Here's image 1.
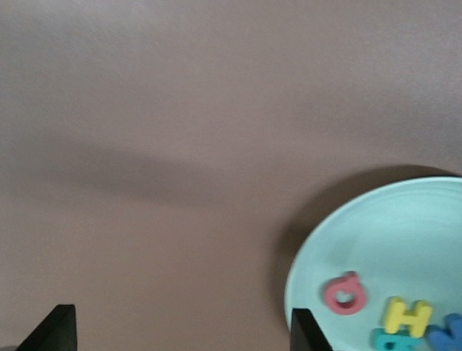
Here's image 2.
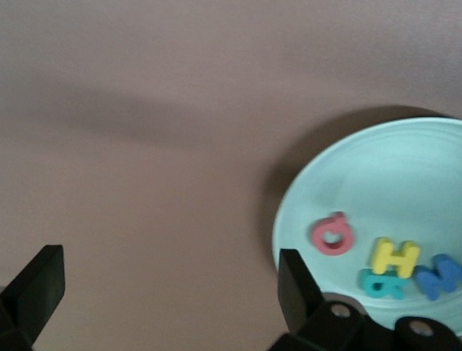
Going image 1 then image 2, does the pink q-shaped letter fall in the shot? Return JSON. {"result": "no"}
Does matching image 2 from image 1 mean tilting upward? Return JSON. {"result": "no"}
